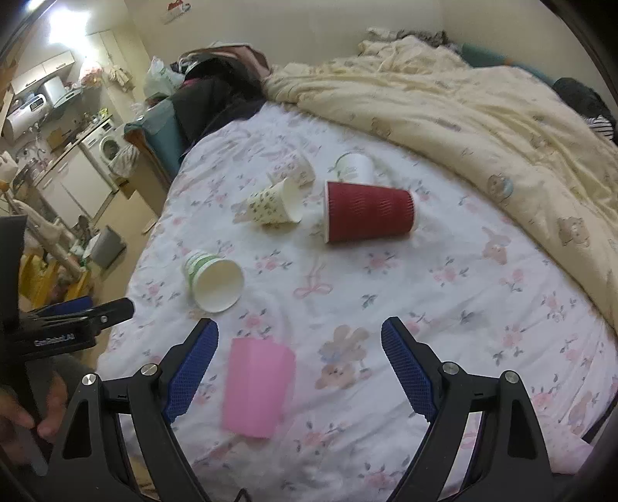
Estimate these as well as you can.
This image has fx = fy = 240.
1. Pulling a string tight with the red cup at (357, 211) as the anchor and the pink cup at (260, 368) as the far end, which way does it stretch in the image, left or right?
[A] right
[B] left
[B]
2. If the red cup at (357, 211) stays put and the pink cup at (260, 368) is nudged sideways toward it, is the pink cup at (260, 368) nudged right or left?
[A] left
[B] right
[B]
